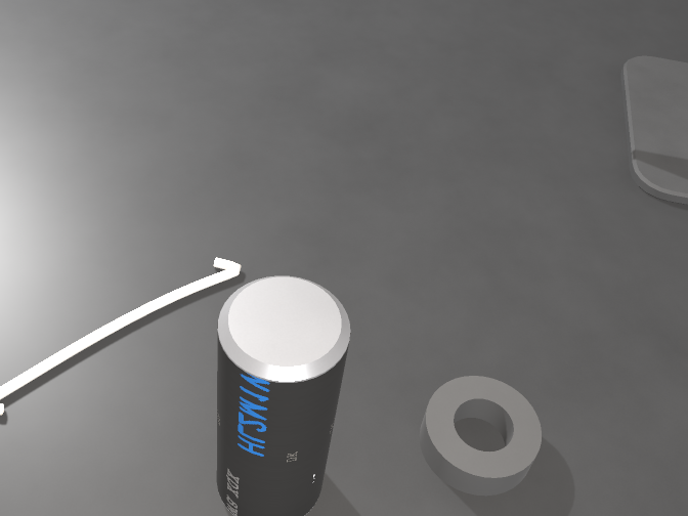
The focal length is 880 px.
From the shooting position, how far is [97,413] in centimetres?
46.5

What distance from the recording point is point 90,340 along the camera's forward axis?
489 mm

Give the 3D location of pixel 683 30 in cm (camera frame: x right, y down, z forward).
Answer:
(30.1, -20.2, 78.5)

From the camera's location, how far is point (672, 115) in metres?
0.68

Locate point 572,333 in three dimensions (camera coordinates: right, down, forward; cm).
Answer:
(13.9, 4.6, 53.7)

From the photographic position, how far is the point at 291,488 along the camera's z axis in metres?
0.40

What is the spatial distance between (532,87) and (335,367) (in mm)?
427

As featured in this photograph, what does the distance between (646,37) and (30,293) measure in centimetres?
55.7

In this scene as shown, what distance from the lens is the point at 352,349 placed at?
510 mm

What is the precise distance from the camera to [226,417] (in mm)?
373

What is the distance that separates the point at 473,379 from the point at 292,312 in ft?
0.54

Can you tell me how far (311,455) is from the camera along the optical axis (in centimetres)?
38.7

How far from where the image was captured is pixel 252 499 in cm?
40.8

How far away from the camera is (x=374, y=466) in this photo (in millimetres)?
461

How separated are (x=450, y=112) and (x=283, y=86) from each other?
0.13m

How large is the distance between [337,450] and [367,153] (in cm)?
24.0

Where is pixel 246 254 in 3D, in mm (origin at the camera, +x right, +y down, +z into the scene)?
(-61, -2, 551)

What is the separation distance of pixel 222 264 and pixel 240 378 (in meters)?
0.20
